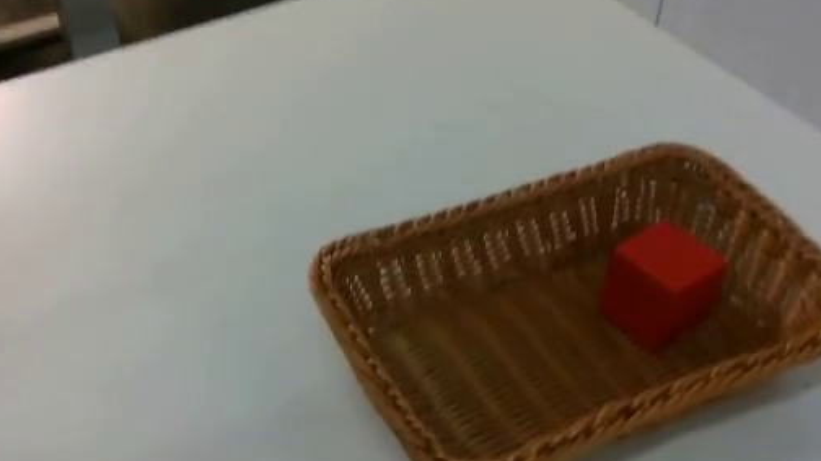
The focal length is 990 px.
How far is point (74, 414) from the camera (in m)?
0.591
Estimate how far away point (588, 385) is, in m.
0.595
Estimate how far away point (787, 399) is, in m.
0.611
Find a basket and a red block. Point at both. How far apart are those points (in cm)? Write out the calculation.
Basket: pixel (460, 310), depth ≈ 63.6 cm
Red block: pixel (663, 282), depth ≈ 57.8 cm
Difference across the image ≈ 11.4 cm
Depth difference = 63.6 - 57.8 = 5.8 cm
Distance = sqrt(difference across the image^2 + depth difference^2) = sqrt(11.4^2 + 5.8^2) = 12.8 cm
